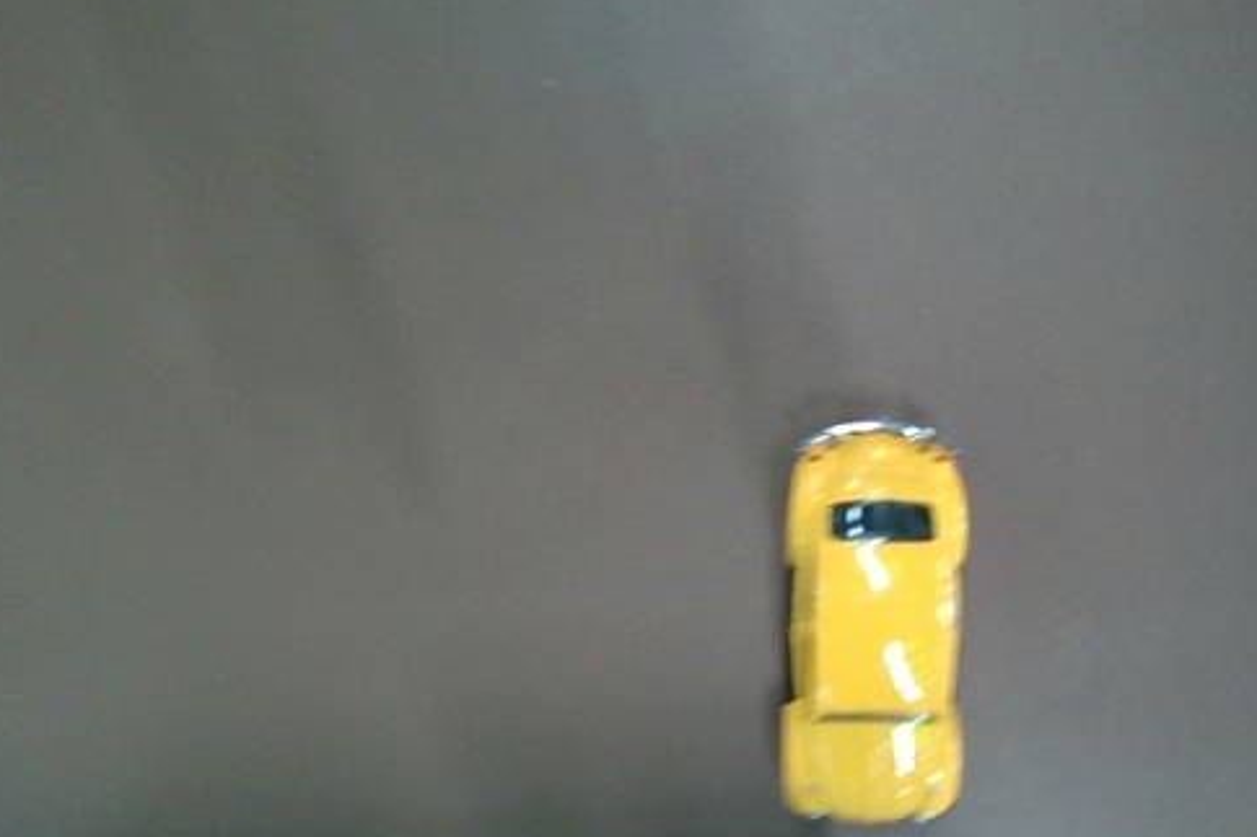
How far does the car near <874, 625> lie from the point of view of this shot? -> About 25.6 cm.
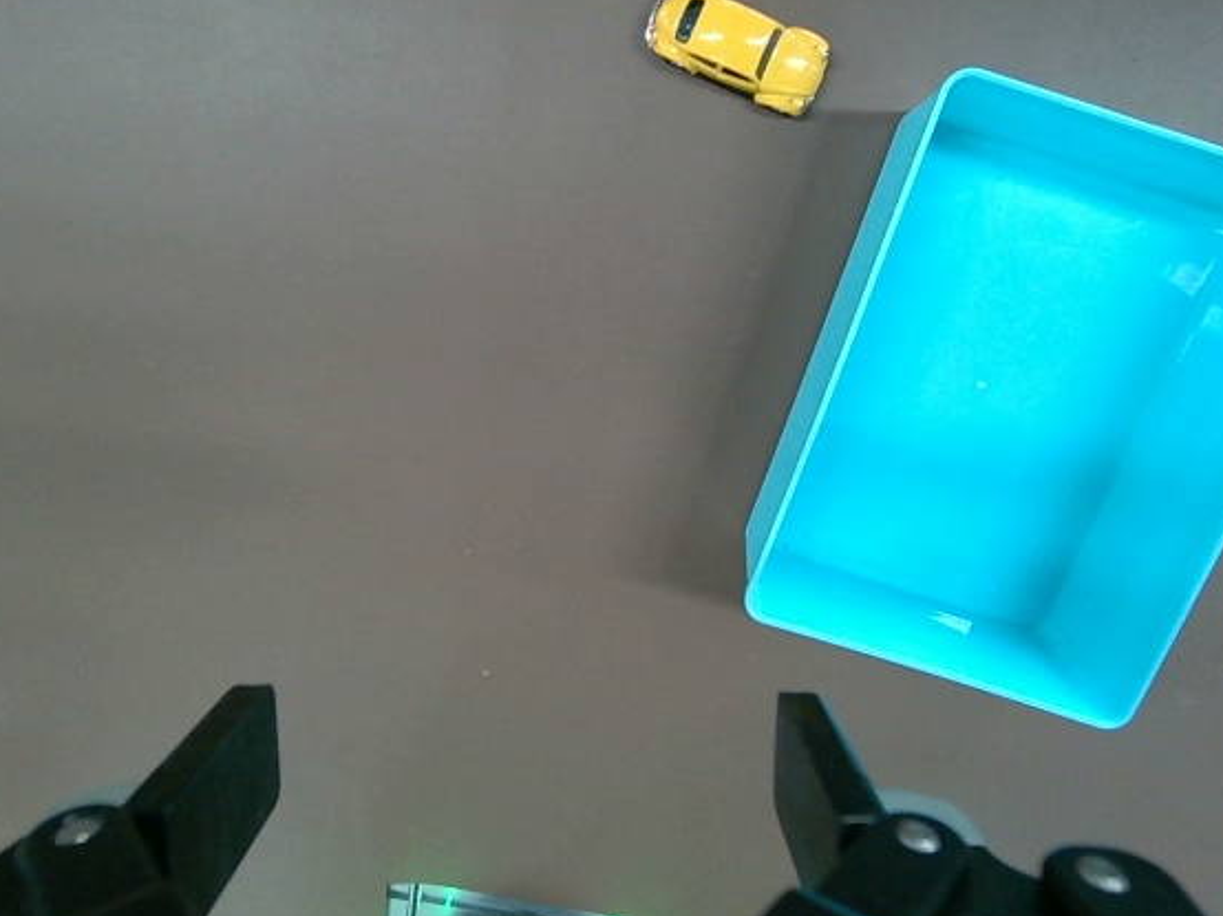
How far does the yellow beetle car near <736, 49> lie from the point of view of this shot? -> About 50.2 cm.
